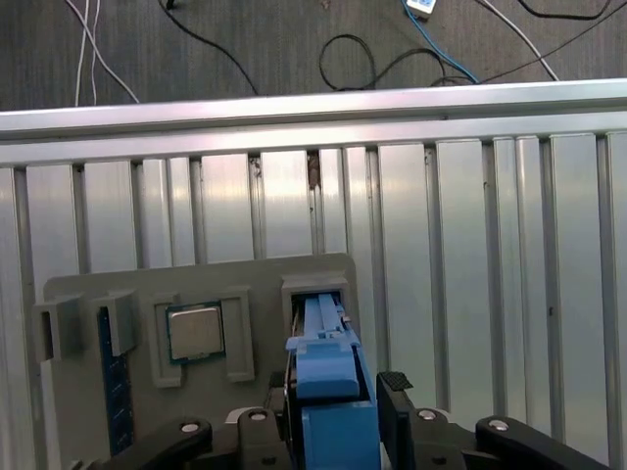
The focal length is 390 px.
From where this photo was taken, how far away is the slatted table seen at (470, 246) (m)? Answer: The slatted table seen at (470, 246) sits 0.267 metres from the camera.
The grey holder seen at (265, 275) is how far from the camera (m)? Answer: The range from the camera to the grey holder seen at (265, 275) is 0.255 metres.
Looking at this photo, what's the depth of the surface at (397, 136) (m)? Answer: From where the picture was taken, the surface at (397, 136) is about 0.264 metres away.
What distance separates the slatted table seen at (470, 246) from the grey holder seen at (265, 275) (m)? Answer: The slatted table seen at (470, 246) and the grey holder seen at (265, 275) are 0.141 metres apart.
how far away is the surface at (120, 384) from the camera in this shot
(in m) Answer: Relative to the camera, the surface at (120, 384) sits at a depth of 0.245 metres.
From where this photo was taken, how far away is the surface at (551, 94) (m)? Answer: The surface at (551, 94) appears at a camera distance of 0.262 metres.
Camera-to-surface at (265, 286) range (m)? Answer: Relative to the camera, the surface at (265, 286) sits at a depth of 0.254 metres.
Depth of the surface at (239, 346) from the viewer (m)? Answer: From the lens, the surface at (239, 346) is about 0.249 metres away.
